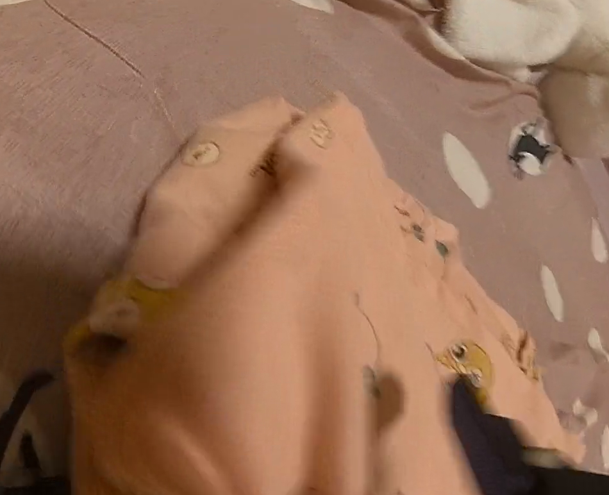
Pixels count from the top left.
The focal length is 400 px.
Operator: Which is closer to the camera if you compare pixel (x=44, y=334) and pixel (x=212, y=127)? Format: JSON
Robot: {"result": "pixel (x=44, y=334)"}
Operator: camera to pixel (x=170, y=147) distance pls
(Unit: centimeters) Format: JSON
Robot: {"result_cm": 12.0}
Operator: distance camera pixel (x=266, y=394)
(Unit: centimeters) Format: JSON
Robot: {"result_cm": 7.3}
